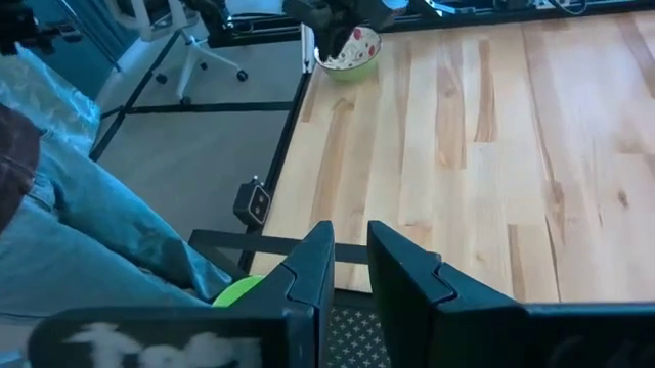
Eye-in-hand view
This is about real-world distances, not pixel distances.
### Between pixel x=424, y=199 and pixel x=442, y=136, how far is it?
~4.4 inches

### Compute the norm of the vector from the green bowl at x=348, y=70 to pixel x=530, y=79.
~11.4 inches

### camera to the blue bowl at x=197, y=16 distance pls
blue bowl not visible

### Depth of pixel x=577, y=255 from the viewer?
~14.5 inches

